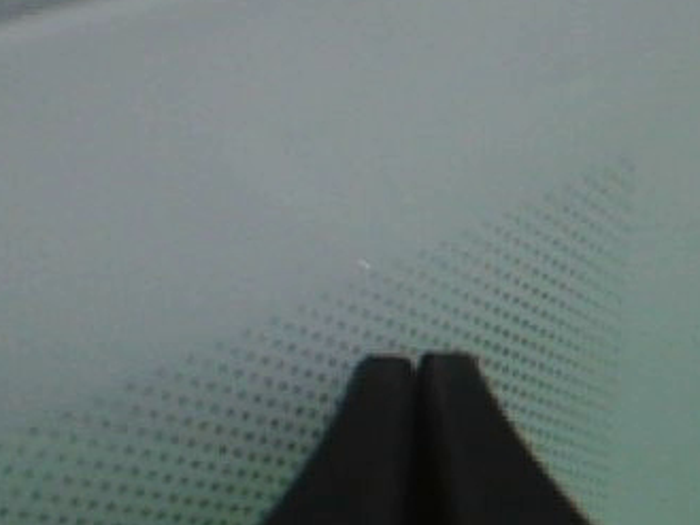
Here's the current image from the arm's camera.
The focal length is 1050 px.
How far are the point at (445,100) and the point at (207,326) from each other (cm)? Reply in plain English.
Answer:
The distance from the point at (445,100) to the point at (207,326) is 3.5 centimetres.
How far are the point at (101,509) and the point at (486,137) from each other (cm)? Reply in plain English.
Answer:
The distance from the point at (101,509) to the point at (486,137) is 5.6 centimetres.
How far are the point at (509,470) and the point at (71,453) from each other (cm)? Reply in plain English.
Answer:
The distance from the point at (509,470) to the point at (71,453) is 4.2 centimetres.
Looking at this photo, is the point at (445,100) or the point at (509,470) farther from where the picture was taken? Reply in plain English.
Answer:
Comparing the point at (509,470) and the point at (445,100), the more distant object is the point at (445,100).
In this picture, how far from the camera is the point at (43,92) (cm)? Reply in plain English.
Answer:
The estimated depth of the point at (43,92) from the camera is 8.7 centimetres.
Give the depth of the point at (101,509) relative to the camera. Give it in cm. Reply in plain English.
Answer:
Looking through the camera, the point at (101,509) is about 10.9 centimetres away.
